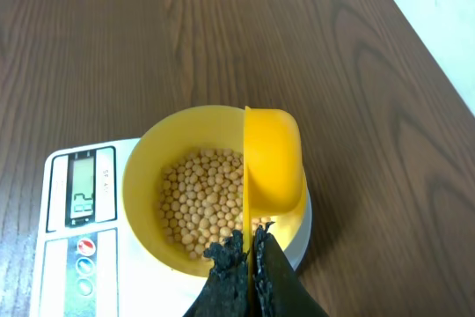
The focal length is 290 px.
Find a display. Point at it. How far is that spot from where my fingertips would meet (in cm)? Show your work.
Where the fingertips would meet: pixel (241, 262), depth ≈ 9.5 cm
Display: pixel (83, 165), depth ≈ 24.7 cm
Forward = object depth − fingertip depth = 24.7 − 9.5 = 15.2 cm
Right of the fingertips ≈ -13.8 cm
Down from the fingertips ≈ -2.7 cm
Distance = √(forward² + right² + down²) = √(15.2² + (-13.8)² + (-2.7)²) = 20.7 cm
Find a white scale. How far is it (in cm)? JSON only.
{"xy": [100, 277], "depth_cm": 20.9}
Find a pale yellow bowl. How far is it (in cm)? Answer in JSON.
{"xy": [202, 127], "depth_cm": 22.2}
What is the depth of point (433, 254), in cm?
27.1
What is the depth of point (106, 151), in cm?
25.2
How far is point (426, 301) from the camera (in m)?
0.251
